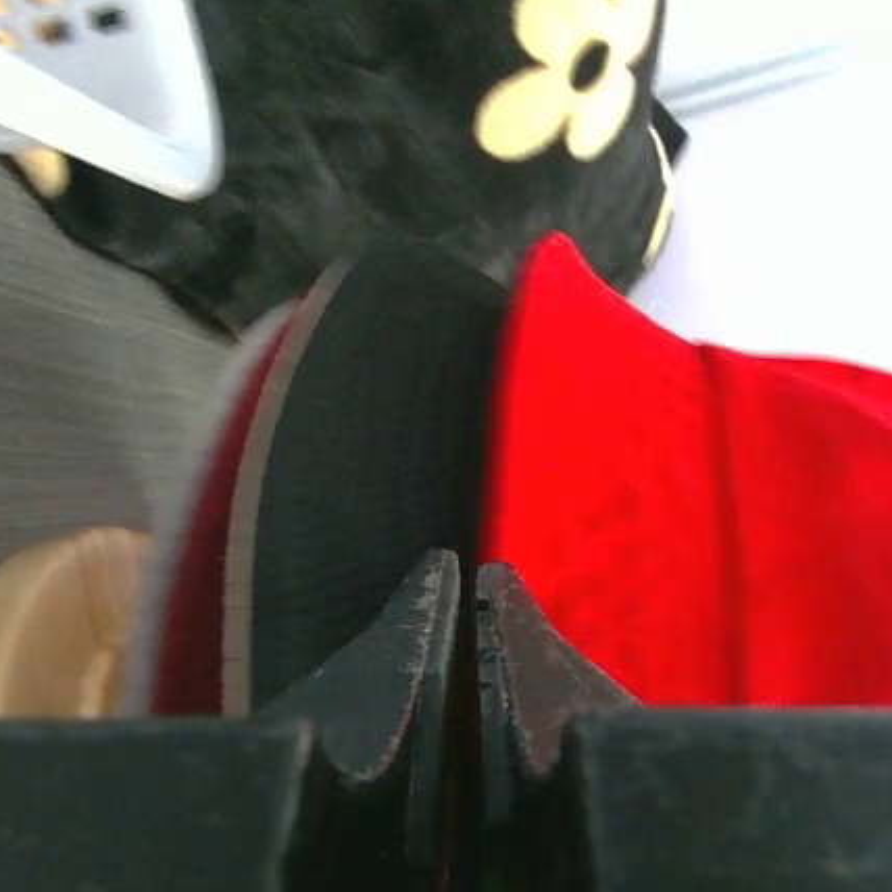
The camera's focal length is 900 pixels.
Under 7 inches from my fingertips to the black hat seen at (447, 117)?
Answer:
no
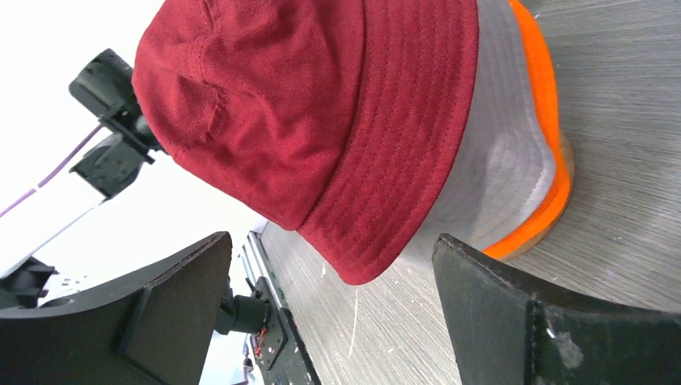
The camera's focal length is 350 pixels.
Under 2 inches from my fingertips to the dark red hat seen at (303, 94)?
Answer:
no
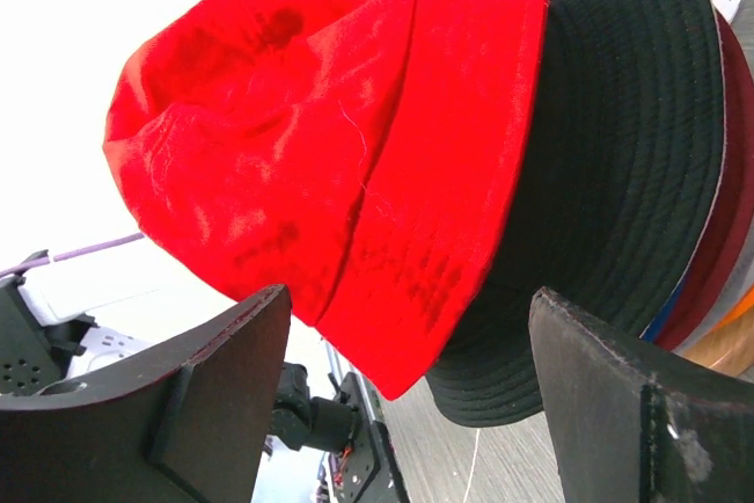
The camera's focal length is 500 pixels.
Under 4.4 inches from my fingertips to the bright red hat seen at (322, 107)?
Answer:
yes
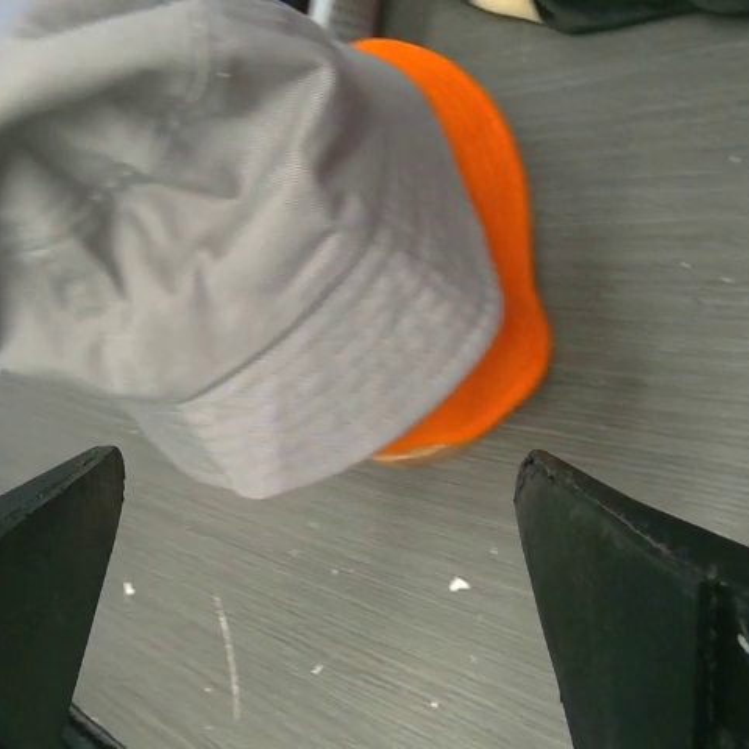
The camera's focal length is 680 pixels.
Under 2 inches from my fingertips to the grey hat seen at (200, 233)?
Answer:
no
